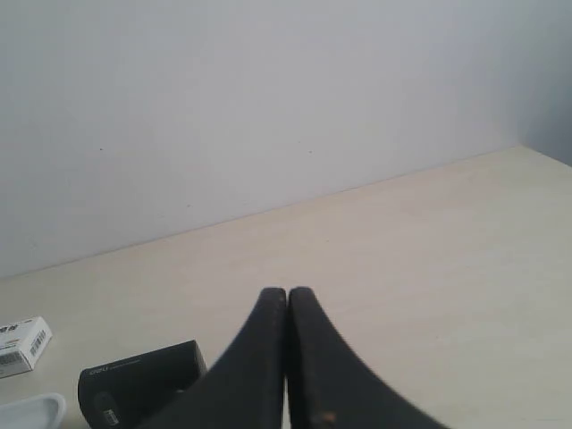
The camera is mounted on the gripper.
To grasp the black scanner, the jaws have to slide left.
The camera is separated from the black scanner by 34.7 centimetres.
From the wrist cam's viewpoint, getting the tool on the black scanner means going down.
